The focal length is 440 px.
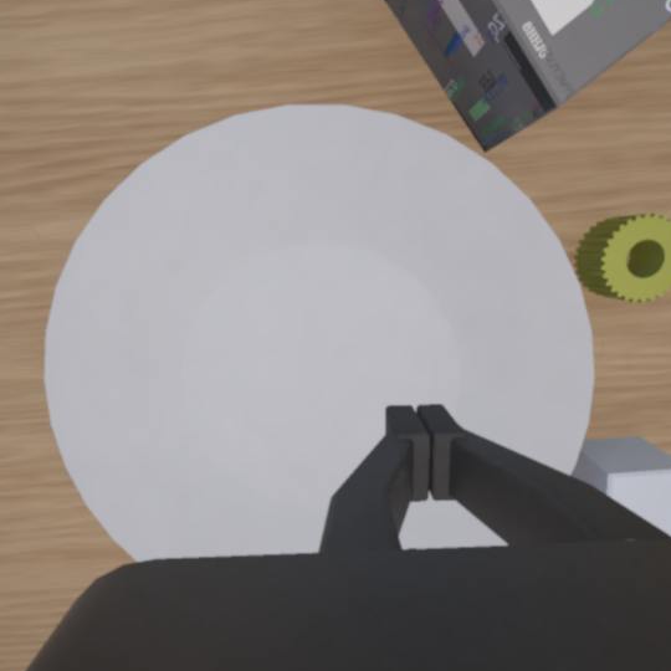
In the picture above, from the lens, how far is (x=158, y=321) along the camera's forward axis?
16.8 centimetres

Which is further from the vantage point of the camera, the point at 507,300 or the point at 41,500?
the point at 41,500

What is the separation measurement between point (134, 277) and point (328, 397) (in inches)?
3.37

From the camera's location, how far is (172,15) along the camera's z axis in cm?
15.5

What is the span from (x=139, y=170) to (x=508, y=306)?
0.444 ft

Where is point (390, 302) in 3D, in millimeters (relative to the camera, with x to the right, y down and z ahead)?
(22, -13, 171)

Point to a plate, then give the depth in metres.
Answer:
(305, 329), 0.173 metres

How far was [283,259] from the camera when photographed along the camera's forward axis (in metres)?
0.167

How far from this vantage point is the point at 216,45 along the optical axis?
156 millimetres

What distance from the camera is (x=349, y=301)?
17.1 cm

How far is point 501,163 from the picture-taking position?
164 mm

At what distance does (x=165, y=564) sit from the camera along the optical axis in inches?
2.40

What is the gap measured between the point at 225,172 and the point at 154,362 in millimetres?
77

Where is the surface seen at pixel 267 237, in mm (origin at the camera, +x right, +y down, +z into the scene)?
(-25, -36, 164)

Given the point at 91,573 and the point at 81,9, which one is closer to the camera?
the point at 81,9

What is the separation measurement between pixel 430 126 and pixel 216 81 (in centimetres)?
7.9

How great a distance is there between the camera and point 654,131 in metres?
0.161

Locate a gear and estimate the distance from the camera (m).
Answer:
[644,261], 0.162 m

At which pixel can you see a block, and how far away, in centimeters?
(636, 479), 15.8 centimeters
